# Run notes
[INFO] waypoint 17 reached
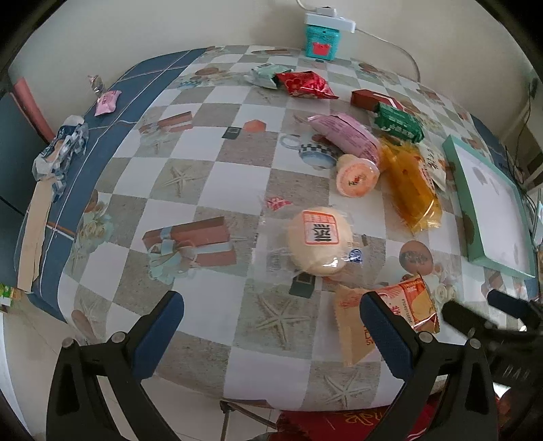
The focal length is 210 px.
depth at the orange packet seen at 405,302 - 14 centimetres.
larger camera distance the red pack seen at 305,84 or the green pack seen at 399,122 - The red pack.
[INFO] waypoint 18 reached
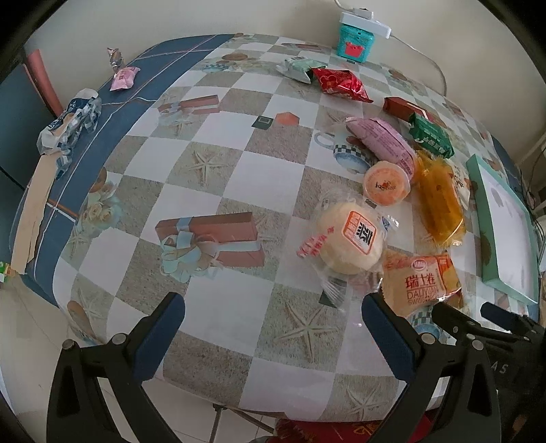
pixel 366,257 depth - 13 centimetres.
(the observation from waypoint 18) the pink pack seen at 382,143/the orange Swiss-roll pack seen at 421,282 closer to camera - The orange Swiss-roll pack.
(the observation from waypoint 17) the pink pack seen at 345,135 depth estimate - 21 centimetres.
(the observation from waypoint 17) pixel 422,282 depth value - 15 centimetres.
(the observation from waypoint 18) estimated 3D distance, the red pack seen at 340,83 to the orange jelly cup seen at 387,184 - 16 centimetres.
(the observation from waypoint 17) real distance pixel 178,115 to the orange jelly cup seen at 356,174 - 27 centimetres.
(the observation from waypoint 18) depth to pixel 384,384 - 13 centimetres.
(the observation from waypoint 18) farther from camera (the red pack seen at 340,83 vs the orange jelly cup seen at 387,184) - The red pack.
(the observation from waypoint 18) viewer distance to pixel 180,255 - 17 centimetres.
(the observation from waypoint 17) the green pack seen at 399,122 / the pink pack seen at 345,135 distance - 9 centimetres.
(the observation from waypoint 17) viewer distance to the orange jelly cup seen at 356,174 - 19 centimetres.
